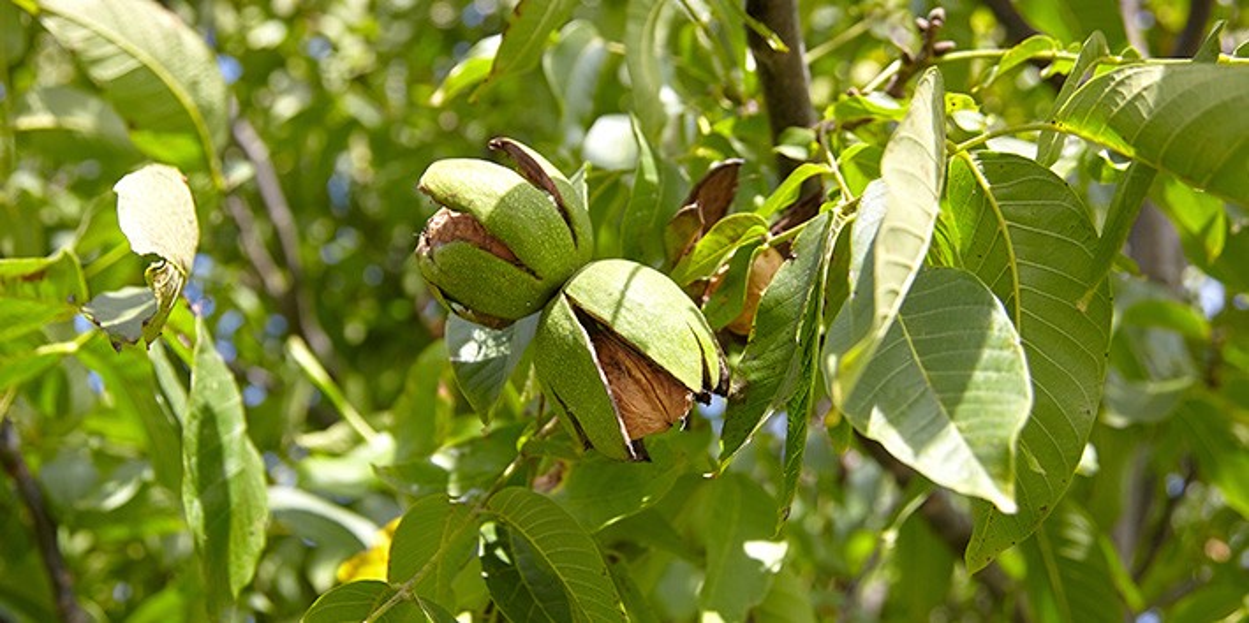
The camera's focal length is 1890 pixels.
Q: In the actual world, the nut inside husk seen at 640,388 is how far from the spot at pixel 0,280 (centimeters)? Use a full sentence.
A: Taking depth into account, the nut inside husk seen at 640,388 and the spot at pixel 0,280 are 23.9 centimetres apart.
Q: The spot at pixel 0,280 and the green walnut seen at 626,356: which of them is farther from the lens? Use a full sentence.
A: Between the green walnut seen at 626,356 and the spot at pixel 0,280, the one that lies farther from the camera is the spot at pixel 0,280.
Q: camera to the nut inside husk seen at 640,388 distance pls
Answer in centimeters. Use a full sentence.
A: From the viewpoint of this photo, the nut inside husk seen at 640,388 is 48.0 centimetres away.
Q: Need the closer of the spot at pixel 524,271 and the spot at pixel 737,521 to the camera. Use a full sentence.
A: Between the spot at pixel 524,271 and the spot at pixel 737,521, the one closer to the camera is the spot at pixel 524,271.
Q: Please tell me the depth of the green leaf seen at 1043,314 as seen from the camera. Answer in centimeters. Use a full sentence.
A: Along the camera's viewing axis, the green leaf seen at 1043,314 is 48.4 centimetres out.
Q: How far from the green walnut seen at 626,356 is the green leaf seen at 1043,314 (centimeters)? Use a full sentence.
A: The distance from the green leaf seen at 1043,314 to the green walnut seen at 626,356 is 10.7 centimetres.
